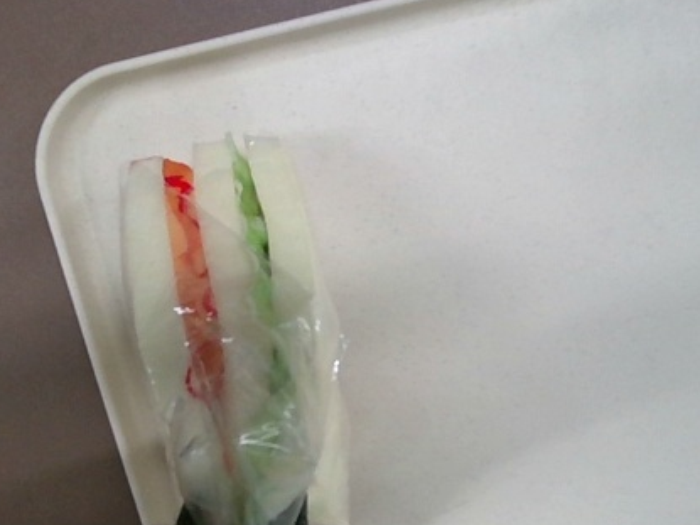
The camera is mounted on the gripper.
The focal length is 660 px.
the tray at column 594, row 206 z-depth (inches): 9.2
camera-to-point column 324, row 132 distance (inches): 8.8
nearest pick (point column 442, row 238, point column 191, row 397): point column 191, row 397
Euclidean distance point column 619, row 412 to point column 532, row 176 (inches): 3.7
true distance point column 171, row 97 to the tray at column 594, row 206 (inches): 5.9
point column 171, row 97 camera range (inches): 8.6
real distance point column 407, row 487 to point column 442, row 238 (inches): 3.7
